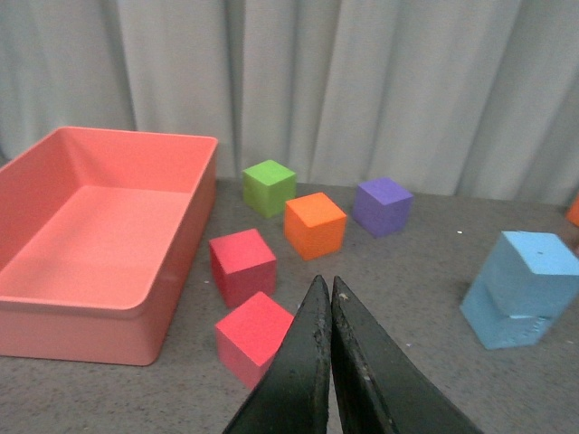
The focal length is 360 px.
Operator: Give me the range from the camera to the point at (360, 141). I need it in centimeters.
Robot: 60.4
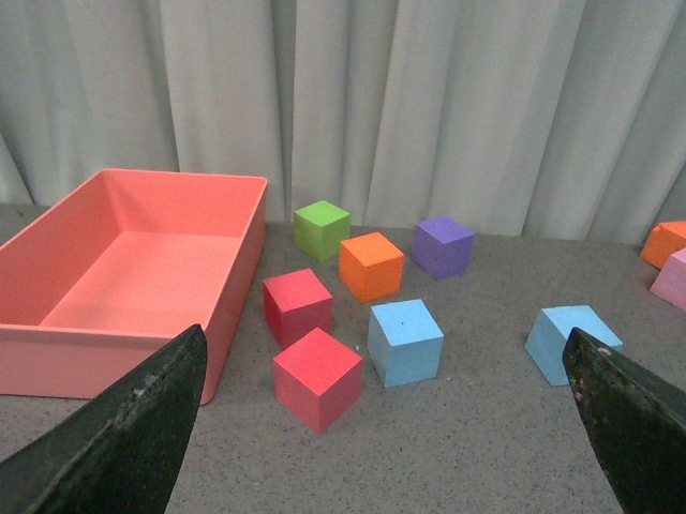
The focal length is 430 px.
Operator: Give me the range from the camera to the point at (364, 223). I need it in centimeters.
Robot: 73.0
